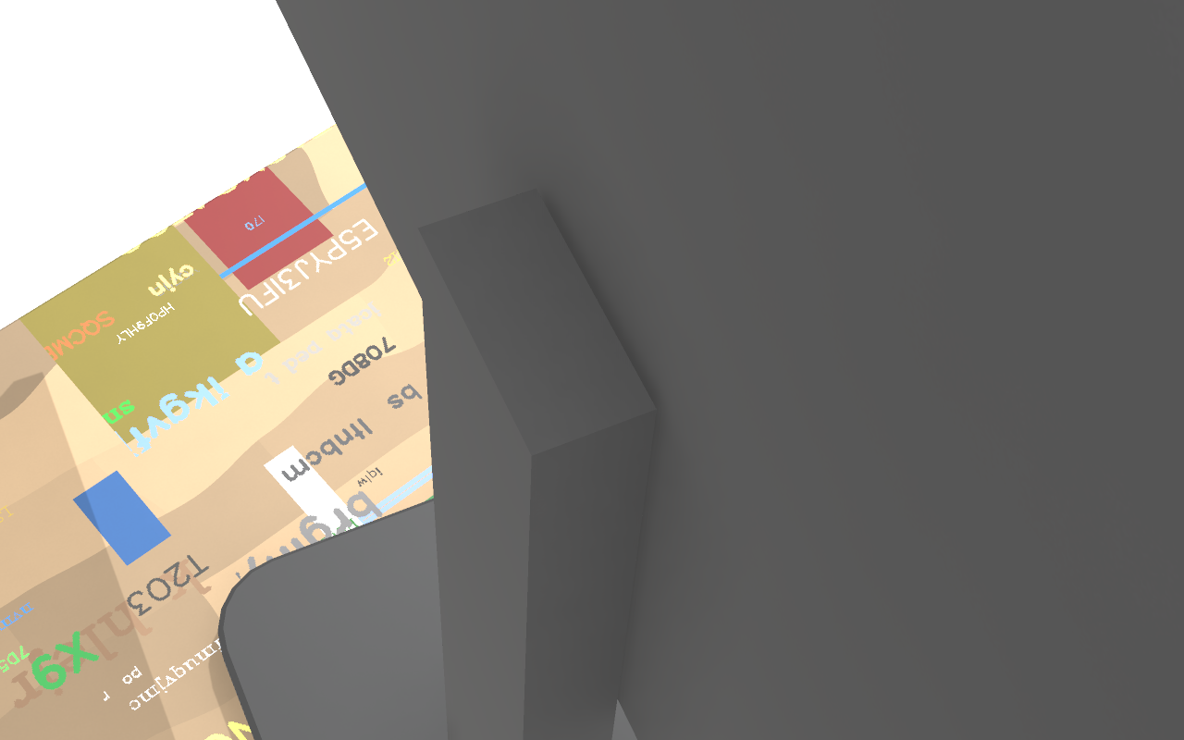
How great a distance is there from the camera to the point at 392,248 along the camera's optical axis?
0.714 meters

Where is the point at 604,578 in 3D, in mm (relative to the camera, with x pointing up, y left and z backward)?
(-44, -3, -408)

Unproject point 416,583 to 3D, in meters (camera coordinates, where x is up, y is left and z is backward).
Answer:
(-0.070, 0.057, -0.631)

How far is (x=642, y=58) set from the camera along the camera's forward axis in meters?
0.302

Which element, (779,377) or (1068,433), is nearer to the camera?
(1068,433)

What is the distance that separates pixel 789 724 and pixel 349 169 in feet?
1.401

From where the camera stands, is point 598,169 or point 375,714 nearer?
point 598,169

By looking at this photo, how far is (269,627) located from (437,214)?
19.6cm

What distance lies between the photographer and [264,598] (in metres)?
0.626

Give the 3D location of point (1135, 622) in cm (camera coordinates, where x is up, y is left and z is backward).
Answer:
(-2.8, -6.0, -21.4)

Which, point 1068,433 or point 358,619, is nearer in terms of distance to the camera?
point 1068,433

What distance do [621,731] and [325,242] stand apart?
0.221 metres

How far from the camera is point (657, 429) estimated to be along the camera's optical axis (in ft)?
1.196

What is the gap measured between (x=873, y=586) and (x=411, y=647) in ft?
1.156

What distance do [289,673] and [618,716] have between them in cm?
10.5

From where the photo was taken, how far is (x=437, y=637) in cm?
62.1

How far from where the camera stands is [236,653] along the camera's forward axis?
2.020 feet

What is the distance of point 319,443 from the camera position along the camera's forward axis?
0.669m

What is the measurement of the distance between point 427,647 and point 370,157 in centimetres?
16.9

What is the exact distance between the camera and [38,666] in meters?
0.621

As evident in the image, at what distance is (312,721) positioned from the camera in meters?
0.604

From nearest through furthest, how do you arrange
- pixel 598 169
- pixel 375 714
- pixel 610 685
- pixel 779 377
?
pixel 779 377, pixel 598 169, pixel 610 685, pixel 375 714

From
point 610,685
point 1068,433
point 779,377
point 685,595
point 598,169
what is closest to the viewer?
point 1068,433
